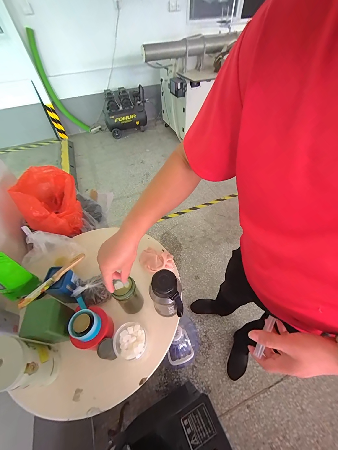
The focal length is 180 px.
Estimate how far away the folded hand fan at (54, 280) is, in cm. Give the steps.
Endpoints: (18, 307), (84, 254)
Physical size ≈ 25.1 cm
Size in pixels = √((84 - 18)² + (307 - 254)²) = 85 px
Distance = focal length × physical size / size in pixels = 180 × 25.1 / 85 = 53.2 cm
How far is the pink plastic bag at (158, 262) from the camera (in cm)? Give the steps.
Endpoints: (139, 260), (173, 260)
Physical size ≈ 13.1 cm
Size in pixels = 173 - 139 = 34 px
Distance = focal length × physical size / size in pixels = 180 × 13.1 / 34 = 69.4 cm
